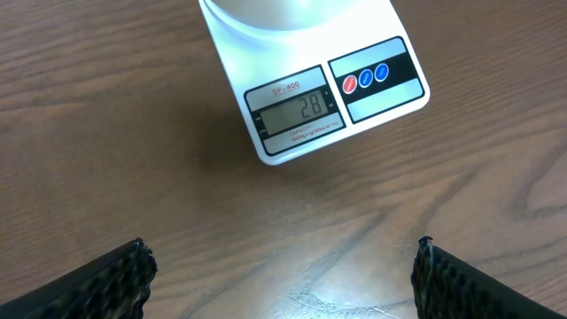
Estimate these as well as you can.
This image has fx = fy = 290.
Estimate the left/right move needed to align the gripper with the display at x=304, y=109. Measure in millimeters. It comes to 16 mm right.
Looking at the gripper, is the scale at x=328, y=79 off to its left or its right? Right.
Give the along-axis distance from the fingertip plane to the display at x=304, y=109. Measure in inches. The display at x=304, y=109: 6.0 in.
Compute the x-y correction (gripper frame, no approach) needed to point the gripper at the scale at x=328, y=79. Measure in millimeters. Shift 36 mm right and 29 mm up.
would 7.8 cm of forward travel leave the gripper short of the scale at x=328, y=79 Yes
